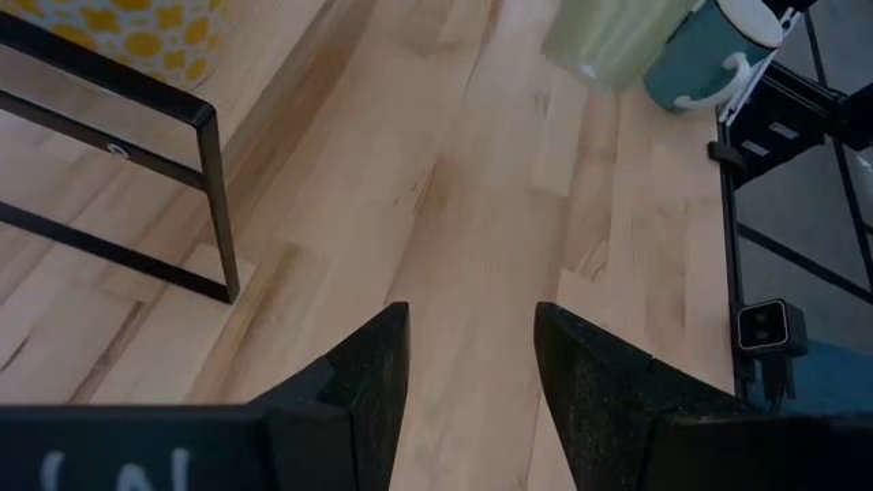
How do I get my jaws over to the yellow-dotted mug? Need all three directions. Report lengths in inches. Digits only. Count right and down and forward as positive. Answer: -4.5, -2.9, 3.2
